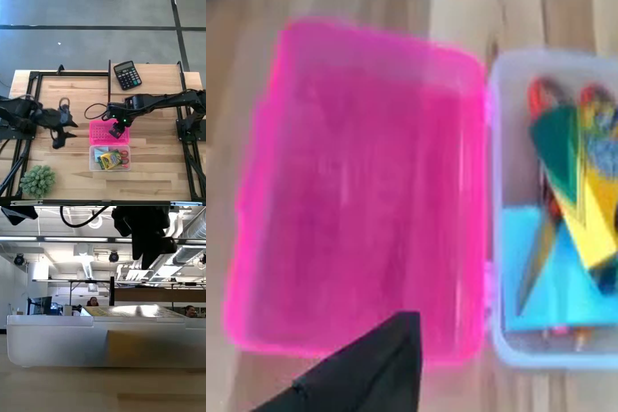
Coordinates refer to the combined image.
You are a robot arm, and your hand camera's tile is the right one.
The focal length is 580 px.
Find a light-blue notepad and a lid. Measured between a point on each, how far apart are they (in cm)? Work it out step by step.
Light-blue notepad: pixel (549, 287), depth ≈ 34.4 cm
Lid: pixel (358, 209), depth ≈ 37.5 cm
Difference in the image plane ≈ 13.0 cm
Depth difference = 37.5 − 34.4 = 3.1 cm
Distance = √(difference in the image plane² + depth difference²) = √(13.0² + 3.1²) = 13.4 cm
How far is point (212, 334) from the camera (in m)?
0.329
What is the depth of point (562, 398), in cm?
34.3
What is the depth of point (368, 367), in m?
0.080
